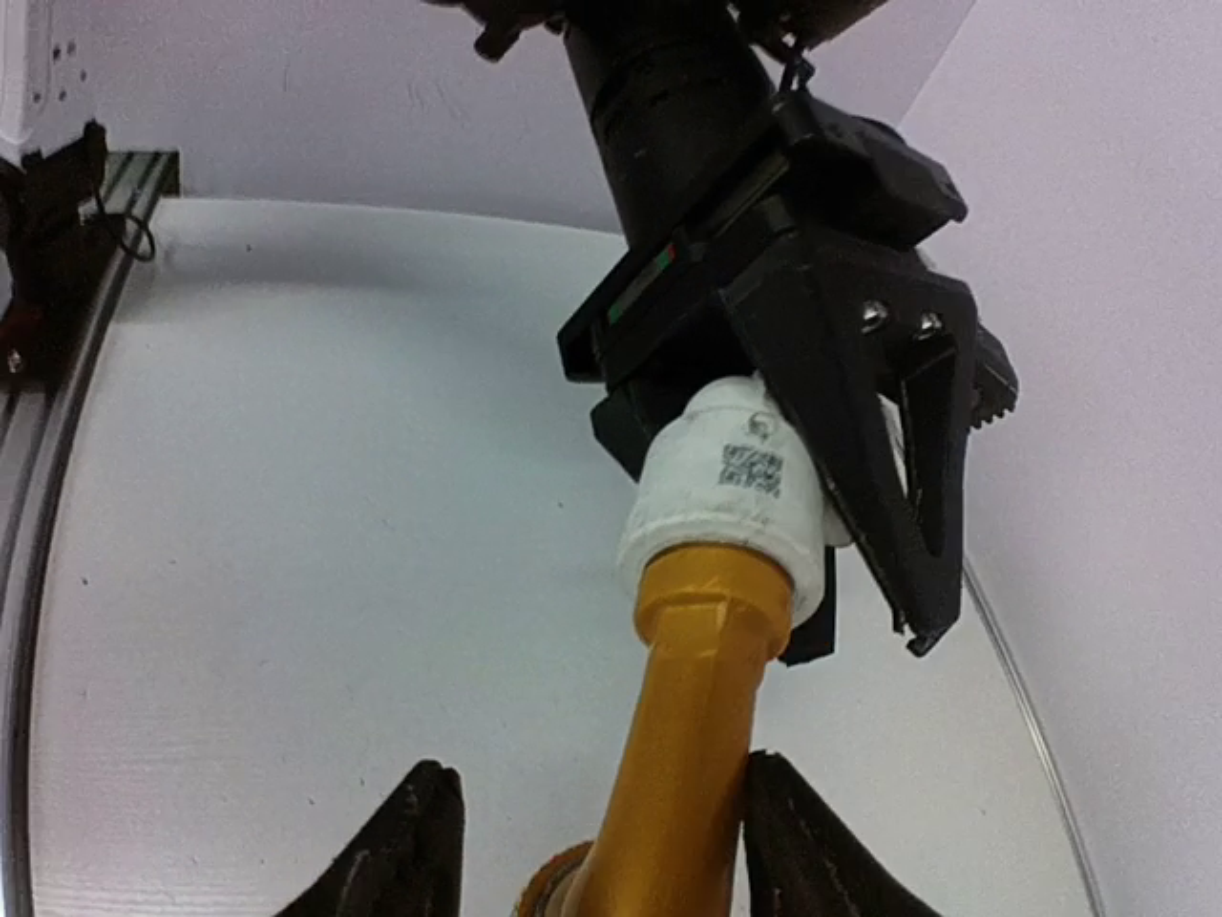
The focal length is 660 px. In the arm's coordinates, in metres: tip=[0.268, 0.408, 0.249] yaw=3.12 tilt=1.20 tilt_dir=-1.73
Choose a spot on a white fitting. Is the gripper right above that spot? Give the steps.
White fitting: at (728, 478)
Spot straight below the gripper: (611, 788)
Gap right in the image ≈ 0.011 m
Gap up in the image ≈ 0.046 m
Image right, in the arm's axes = (cos(yaw), sin(yaw)) = (cos(3.12), sin(3.12)) = (-1.000, 0.022)
Image up, in the arm's axes = (-sin(yaw), cos(yaw)) = (-0.022, -1.000)
Move = gap right · image right + gap up · image up = 0.011 · (-1.000, 0.022) + 0.046 · (-0.022, -1.000) = (-0.012, -0.046) m
Goal = tip + move = (0.268, 0.408) + (-0.012, -0.046) = (0.256, 0.362) m
Length of the move = √((-0.012)² + (-0.046)²) = 0.048 m
Lined up (within 0.02 m)? 0.048 ≥ 0.02, so no
